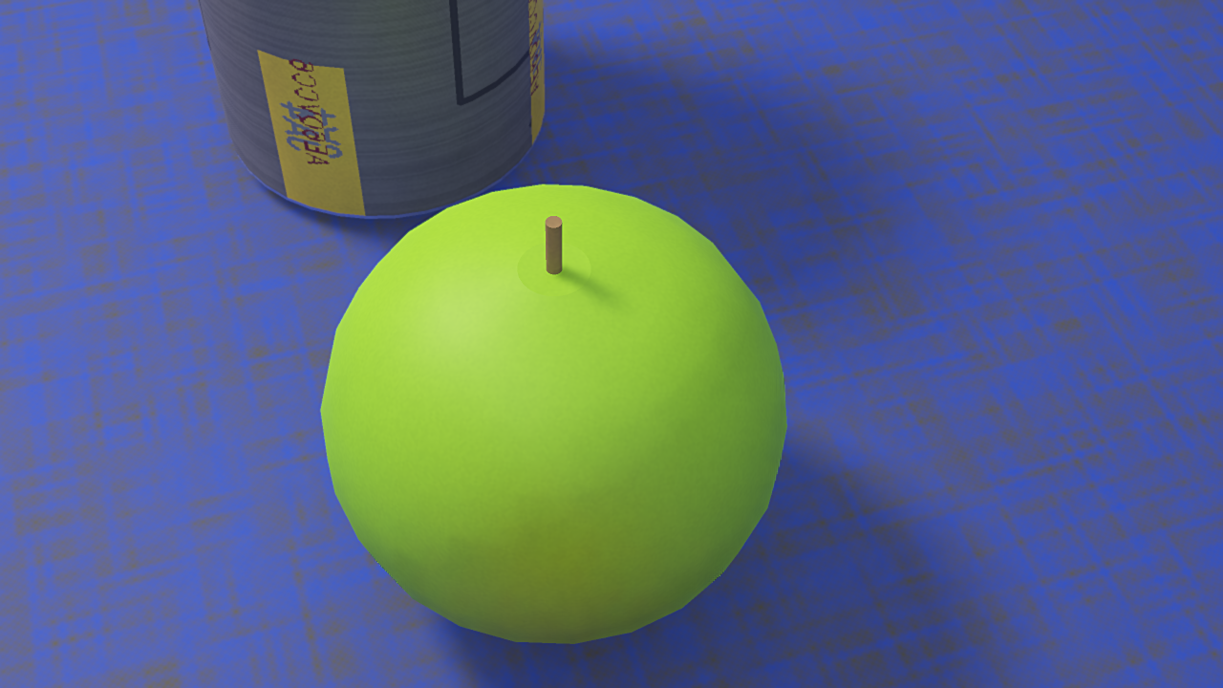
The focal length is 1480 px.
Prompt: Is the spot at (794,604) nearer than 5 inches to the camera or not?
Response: No.

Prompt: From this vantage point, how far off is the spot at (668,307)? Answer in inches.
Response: About 8.9 inches.

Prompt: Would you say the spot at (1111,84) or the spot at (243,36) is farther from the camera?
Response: The spot at (1111,84).

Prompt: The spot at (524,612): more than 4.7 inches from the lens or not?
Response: Yes.

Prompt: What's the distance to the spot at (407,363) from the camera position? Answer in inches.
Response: About 8.8 inches.

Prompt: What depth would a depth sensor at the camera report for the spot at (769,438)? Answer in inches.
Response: About 9.3 inches.

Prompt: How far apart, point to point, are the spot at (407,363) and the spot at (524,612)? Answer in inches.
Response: About 1.7 inches.

